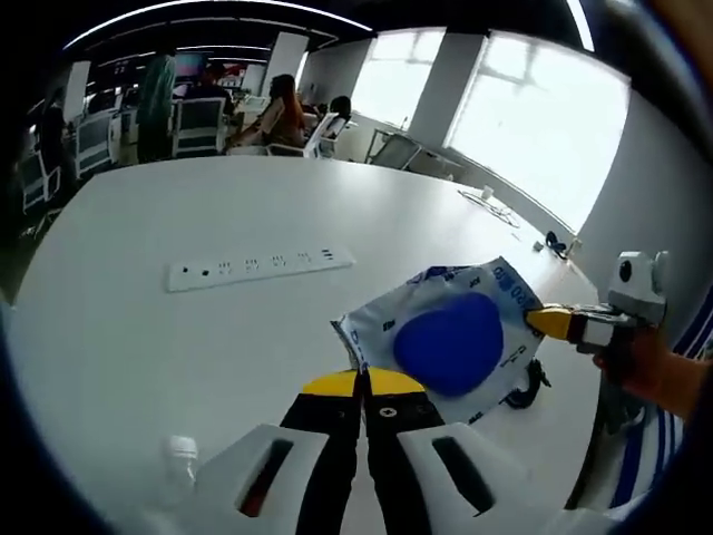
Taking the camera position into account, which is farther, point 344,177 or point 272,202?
point 344,177

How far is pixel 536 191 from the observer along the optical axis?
1.681m

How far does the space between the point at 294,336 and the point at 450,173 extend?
235.0cm

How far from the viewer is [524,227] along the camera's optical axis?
1.186 m

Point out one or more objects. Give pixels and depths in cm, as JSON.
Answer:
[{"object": "white-and-blue plastic pouch", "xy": [451, 340], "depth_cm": 16.4}]

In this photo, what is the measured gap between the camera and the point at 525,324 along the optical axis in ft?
0.610

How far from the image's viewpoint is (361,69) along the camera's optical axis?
322.8cm

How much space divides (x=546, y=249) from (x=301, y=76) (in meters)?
6.309

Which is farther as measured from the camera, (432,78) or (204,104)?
(432,78)

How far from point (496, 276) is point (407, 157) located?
1124mm

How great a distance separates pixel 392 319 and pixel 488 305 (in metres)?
0.101

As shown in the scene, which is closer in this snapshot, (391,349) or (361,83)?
(391,349)

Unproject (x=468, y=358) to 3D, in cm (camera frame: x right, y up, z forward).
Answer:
(8.2, -7.3, 16.1)

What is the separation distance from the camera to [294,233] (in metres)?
0.409

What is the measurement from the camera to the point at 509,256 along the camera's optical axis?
683 millimetres

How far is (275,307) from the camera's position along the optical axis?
27.5 centimetres

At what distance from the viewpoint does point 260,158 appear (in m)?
0.695

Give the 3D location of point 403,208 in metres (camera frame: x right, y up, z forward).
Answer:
(0.119, 0.166, 0.670)
